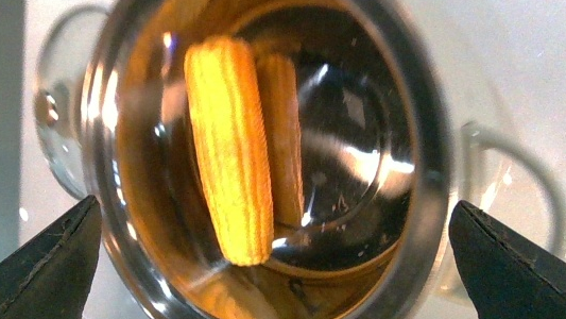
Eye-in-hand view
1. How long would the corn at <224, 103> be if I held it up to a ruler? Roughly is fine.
5 in.
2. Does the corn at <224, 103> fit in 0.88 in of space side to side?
No.
